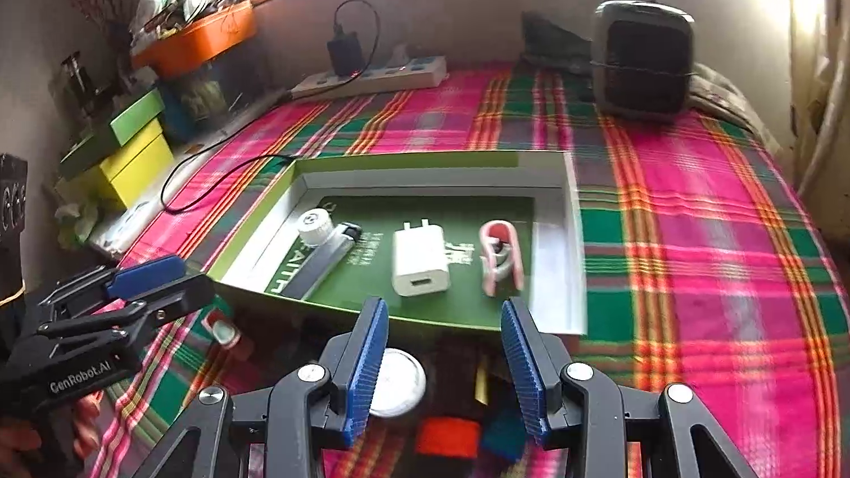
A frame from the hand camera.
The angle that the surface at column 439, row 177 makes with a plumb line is 10 degrees.
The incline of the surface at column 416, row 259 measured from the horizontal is 0 degrees.
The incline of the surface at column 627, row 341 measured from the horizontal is 0 degrees.
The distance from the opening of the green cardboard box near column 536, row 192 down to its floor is 33 millimetres.
